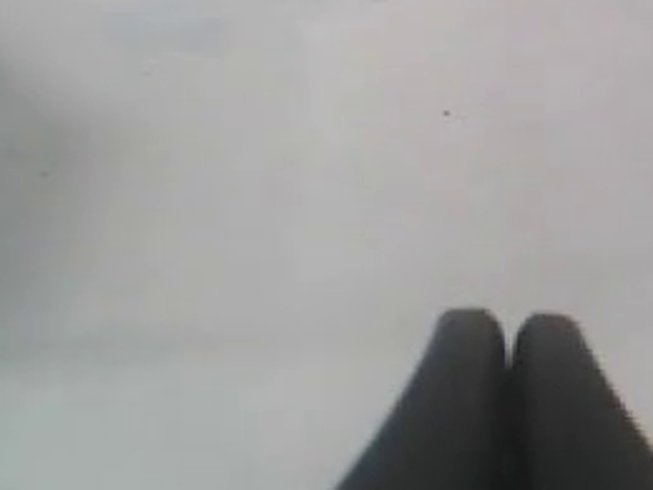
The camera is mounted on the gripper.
[request] Tell me if pixel [483, 456] is farther away than the point located at [453, 26]. Return JSON.
[reply] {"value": false}
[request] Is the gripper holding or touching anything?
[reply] No object can be seen in the gripper's grasp.
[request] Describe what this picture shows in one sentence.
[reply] Two dark gripper fingers reach in from the bottom right in front of a plain, pale grey-white surface with a few tiny dark specks.
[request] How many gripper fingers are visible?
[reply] Two fingers
